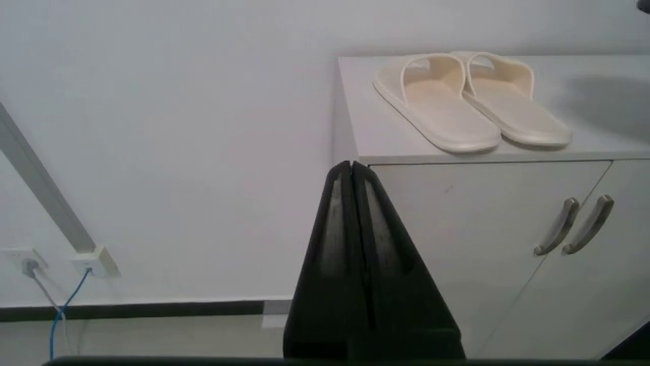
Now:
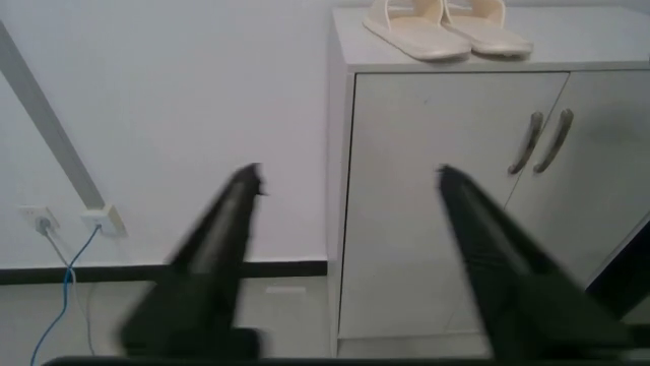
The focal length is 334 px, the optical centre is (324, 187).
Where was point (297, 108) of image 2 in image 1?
[299, 155]
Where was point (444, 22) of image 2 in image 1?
[466, 93]
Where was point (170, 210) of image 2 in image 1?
[164, 253]
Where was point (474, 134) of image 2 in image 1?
[500, 220]
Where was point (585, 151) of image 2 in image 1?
[621, 233]
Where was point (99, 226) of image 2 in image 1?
[89, 269]
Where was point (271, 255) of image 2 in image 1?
[271, 294]
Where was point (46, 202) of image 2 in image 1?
[33, 245]
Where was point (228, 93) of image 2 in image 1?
[225, 139]
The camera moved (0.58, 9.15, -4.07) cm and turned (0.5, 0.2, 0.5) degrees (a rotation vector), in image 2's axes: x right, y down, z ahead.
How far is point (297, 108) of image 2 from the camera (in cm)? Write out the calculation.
Match in image 1: (299, 155)
Lens distortion: small
Without the rotation = (299, 155) rotated by (-0.5, -0.2, -0.5) degrees = (298, 158)
Parallax in y = 158 - 108 = 50 px
Pixels from centre = 158 - 187 = -29 px
Depth = (focal length * move down - pixels from centre * move ahead) / parallax = (334 * 9.15 - (-29) * (-4.07)) / 50 = (3056.1 - 118.03) / 50 = 2938.07 / 50 = 58.8 cm
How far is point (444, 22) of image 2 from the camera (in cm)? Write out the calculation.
Match in image 1: (466, 93)
Lens distortion: small
Without the rotation = (466, 93) rotated by (-0.5, -0.2, -0.5) degrees = (463, 95)
Parallax in y = 95 - 22 = 73 px
Pixels from centre = 95 - 187 = -92 px
Depth = (focal length * move down - pixels from centre * move ahead) / parallax = (334 * 9.15 - (-92) * (-4.07)) / 73 = (3056.1 - 374.44) / 73 = 2681.66 / 73 = 36.7 cm
